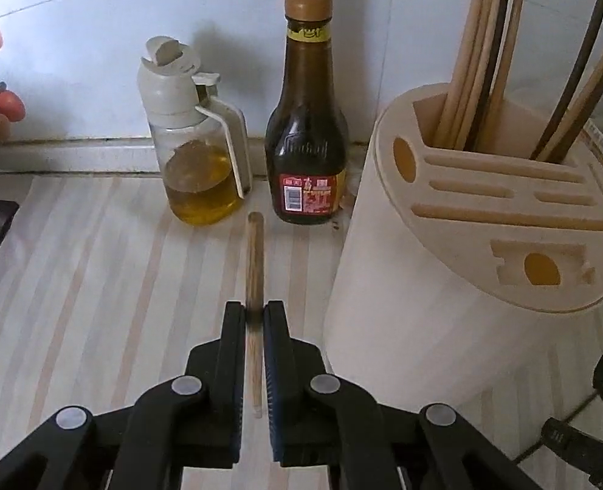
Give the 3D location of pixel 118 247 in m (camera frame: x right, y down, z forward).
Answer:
(-0.185, 0.005, 0.347)

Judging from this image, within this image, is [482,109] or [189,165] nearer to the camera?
[482,109]

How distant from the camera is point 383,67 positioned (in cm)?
29.8

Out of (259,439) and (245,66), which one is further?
(245,66)

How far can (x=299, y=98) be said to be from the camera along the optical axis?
26.3 centimetres

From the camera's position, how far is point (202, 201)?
340 mm

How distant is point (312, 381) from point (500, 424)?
0.277 m

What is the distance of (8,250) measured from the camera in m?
0.335

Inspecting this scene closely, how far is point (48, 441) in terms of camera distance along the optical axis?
0.173 ft

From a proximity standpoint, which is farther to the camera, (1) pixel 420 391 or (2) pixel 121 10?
(2) pixel 121 10

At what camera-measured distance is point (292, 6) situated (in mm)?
204

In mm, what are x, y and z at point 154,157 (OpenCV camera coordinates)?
(-165, -97, 388)

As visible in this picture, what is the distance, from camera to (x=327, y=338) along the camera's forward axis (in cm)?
28.7

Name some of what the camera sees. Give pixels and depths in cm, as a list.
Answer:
- holder (460,287): 12.1 cm
- wooden chopstick (254,263): 13.1 cm

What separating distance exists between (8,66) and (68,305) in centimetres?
27.4

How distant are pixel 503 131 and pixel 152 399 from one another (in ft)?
0.705

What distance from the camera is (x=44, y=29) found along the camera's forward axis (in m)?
0.250

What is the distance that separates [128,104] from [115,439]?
0.362 meters
